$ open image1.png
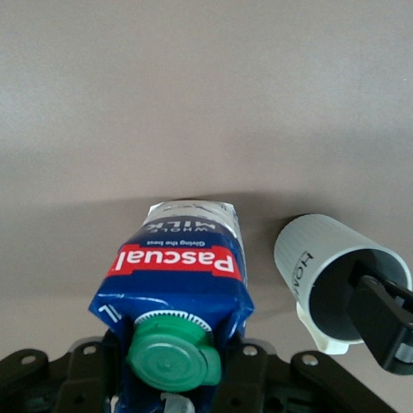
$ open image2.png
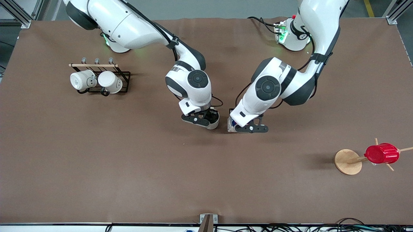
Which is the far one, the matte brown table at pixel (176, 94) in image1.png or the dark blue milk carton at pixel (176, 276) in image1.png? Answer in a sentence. Given the matte brown table at pixel (176, 94) in image1.png and the dark blue milk carton at pixel (176, 276) in image1.png, the farther one from the lens is the matte brown table.
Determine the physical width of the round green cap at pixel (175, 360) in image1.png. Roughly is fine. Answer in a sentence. The span of the round green cap at pixel (175, 360) in image1.png from edge to edge is 3 centimeters.
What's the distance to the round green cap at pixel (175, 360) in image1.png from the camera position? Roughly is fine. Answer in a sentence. The distance from the camera to the round green cap at pixel (175, 360) in image1.png is 12 centimeters.
